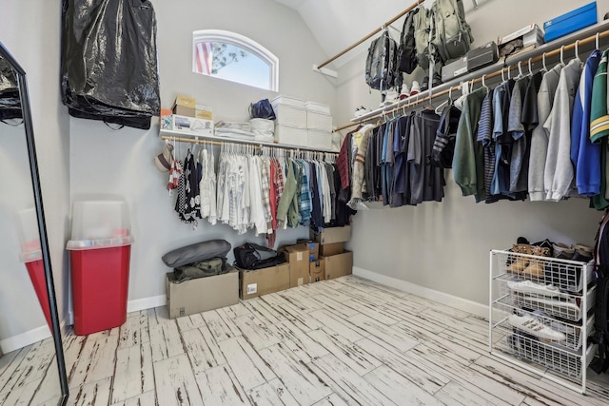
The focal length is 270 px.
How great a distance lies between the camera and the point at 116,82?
1.84 meters

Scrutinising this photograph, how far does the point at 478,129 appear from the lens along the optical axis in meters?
1.73

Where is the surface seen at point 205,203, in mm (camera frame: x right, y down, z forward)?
(-899, 0, 2406)

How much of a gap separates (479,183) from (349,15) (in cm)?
256

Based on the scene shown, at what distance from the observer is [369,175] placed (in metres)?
2.56

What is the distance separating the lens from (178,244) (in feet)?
8.67

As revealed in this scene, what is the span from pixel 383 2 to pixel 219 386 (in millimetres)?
3612

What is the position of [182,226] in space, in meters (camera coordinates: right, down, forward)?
(-1.22, 0.24, 2.66)

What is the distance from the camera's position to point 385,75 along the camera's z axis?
2545 millimetres

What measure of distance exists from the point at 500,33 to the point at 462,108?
36.0 inches

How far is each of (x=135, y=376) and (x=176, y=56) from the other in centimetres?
271

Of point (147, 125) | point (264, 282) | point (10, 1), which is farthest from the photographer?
point (264, 282)

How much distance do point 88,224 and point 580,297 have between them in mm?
3166

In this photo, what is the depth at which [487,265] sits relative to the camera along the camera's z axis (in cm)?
224

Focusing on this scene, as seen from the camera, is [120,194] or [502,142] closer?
[502,142]

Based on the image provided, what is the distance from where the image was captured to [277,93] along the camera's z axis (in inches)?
129

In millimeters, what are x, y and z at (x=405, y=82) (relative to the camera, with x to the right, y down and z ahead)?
(1084, -1292, 2846)

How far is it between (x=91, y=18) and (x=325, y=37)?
2.61 metres

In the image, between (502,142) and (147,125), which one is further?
(147,125)

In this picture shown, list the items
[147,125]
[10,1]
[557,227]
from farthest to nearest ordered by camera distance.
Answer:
1. [147,125]
2. [557,227]
3. [10,1]

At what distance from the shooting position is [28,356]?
4.11ft

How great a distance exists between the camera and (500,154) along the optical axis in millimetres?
1640

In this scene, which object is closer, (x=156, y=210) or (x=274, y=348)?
(x=274, y=348)
